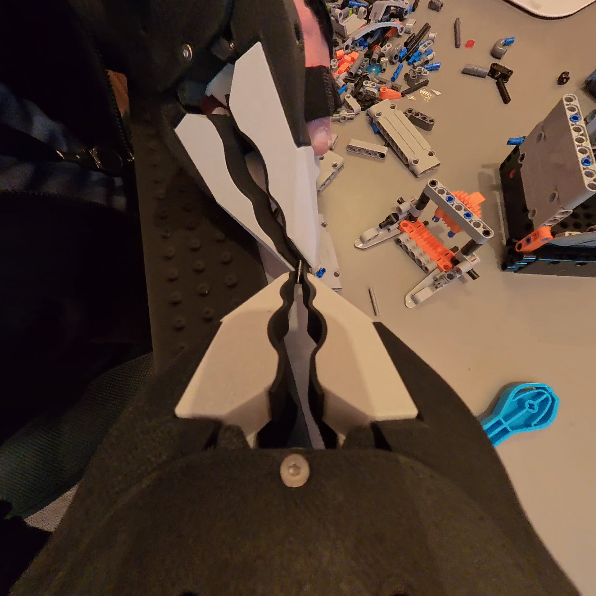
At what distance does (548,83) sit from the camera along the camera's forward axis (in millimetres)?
248

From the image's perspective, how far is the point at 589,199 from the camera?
0.592 feet

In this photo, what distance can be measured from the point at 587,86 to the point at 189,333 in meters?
0.43

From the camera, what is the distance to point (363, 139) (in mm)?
254

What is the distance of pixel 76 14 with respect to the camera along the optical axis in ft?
0.69

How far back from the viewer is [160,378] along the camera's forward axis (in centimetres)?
7.2

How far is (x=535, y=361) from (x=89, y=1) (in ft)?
1.55

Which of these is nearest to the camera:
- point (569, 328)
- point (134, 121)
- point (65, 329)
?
point (569, 328)

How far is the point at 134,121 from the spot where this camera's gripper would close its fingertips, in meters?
0.28

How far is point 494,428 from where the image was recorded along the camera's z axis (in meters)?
0.16

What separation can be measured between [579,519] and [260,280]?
25.1 centimetres

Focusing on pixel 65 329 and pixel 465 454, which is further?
pixel 65 329

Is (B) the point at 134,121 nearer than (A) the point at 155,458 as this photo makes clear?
No

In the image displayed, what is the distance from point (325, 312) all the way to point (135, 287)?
0.860 ft

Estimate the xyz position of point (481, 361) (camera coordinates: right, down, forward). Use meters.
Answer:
(0.132, 0.046, 0.180)

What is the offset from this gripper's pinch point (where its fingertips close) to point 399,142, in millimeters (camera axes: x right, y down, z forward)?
(95, -131, 83)

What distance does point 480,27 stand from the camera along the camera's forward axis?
283 millimetres

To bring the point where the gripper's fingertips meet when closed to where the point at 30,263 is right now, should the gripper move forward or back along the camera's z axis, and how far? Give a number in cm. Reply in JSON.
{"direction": "forward", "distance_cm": 3.2}

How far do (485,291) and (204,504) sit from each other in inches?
8.85

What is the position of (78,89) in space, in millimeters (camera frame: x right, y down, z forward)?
(-209, -198, 238)

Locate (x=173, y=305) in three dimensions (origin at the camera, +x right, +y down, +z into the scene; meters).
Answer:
(-0.100, 0.006, 0.201)

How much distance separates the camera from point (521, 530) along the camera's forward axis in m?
0.04

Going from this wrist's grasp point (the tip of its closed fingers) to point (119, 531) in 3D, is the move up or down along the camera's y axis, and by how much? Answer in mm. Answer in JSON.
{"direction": "down", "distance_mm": 54}

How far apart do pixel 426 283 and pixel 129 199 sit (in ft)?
1.01

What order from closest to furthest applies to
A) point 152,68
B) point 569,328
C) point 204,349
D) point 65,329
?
point 204,349, point 152,68, point 569,328, point 65,329

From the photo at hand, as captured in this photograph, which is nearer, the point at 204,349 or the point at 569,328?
the point at 204,349

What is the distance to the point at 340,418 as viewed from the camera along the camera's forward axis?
6.9cm
